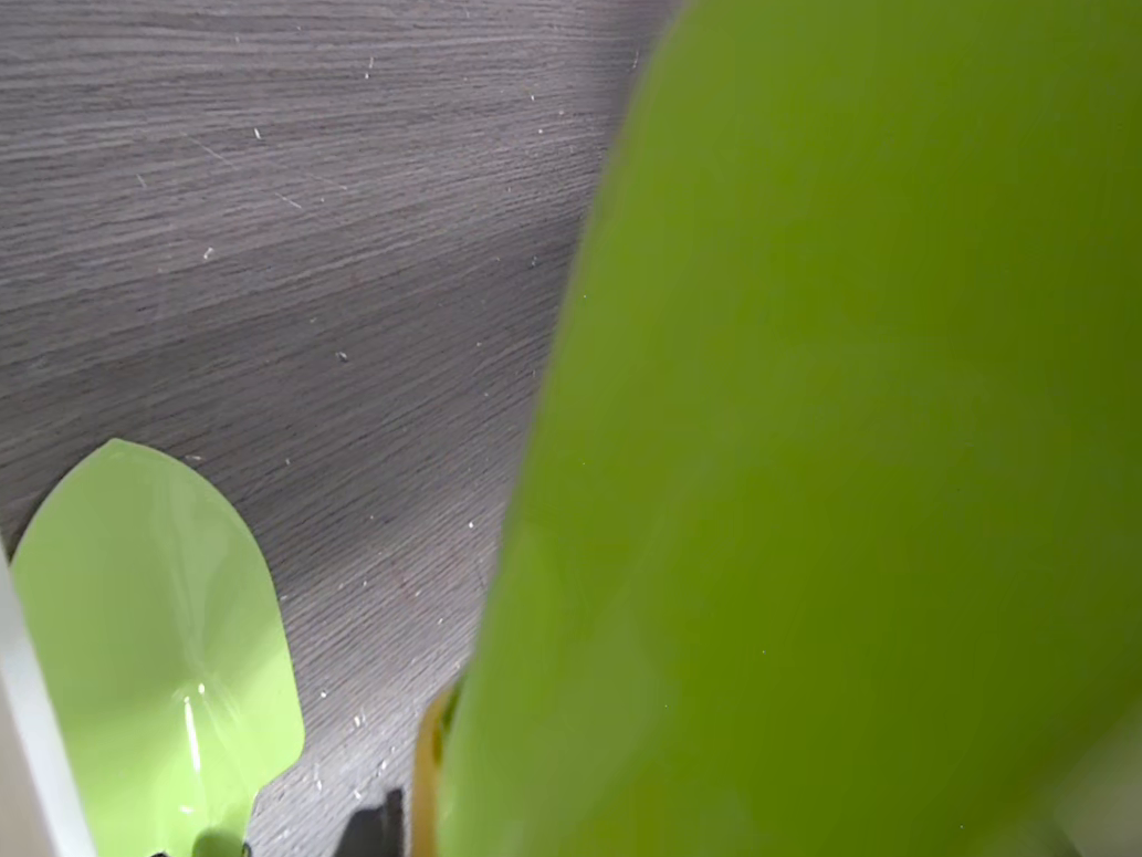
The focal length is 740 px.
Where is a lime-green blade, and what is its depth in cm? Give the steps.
Pixel: (146, 588)
Edges: (102, 447), (226, 853)
Apparent span = sqrt((226 - 102)^2 + (853 - 447)^2) = 425 px
Actual span ≈ 10.1 cm
Distance = focal length * actual span / apparent span = 740 * 10.1 / 425 = 17.6 cm
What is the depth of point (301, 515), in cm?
23.1
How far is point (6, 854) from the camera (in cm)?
12.7
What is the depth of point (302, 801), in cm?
22.3
